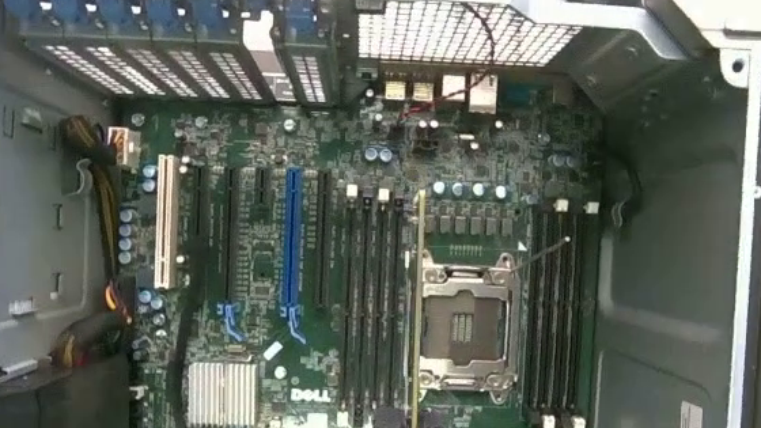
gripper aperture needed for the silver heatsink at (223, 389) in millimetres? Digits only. 46
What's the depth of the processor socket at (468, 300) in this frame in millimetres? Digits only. 359
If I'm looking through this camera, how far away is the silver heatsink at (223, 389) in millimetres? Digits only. 355
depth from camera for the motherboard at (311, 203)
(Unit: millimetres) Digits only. 357
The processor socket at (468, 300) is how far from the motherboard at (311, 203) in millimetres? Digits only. 123
